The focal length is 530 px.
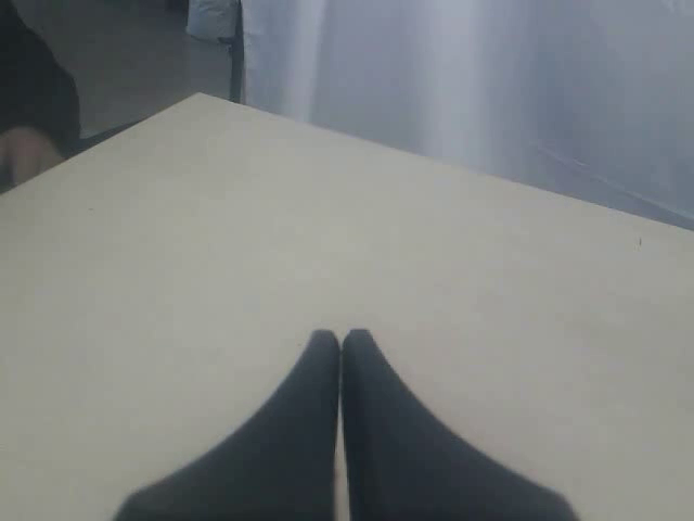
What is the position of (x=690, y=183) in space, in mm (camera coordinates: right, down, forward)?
(450, -69, 704)

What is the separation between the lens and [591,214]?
632 mm

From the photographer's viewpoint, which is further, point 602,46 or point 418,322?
point 602,46

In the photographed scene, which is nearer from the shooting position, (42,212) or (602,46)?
(42,212)

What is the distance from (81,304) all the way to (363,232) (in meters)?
0.243

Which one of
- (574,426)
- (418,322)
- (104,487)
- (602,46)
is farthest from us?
(602,46)

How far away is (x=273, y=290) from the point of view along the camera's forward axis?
0.404 metres

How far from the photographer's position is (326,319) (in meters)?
0.390

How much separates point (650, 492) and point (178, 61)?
106.9 cm

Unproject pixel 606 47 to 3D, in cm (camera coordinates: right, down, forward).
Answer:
(32.6, -23.6, 67.2)

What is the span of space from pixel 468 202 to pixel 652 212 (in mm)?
317

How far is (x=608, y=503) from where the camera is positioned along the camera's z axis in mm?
313

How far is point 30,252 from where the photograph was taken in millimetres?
384

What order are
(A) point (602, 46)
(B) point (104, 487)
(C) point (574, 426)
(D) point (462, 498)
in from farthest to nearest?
(A) point (602, 46)
(C) point (574, 426)
(B) point (104, 487)
(D) point (462, 498)

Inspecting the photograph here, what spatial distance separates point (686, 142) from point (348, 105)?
0.460m

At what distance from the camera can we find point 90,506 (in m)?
0.253

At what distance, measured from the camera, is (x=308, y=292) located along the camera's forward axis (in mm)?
411

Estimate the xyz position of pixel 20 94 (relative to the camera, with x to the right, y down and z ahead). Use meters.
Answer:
(-0.314, -0.136, 0.520)

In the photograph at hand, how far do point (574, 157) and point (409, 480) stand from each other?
0.764 m

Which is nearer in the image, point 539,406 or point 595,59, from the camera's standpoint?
point 539,406

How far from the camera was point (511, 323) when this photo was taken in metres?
0.431

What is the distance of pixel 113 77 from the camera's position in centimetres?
105.4
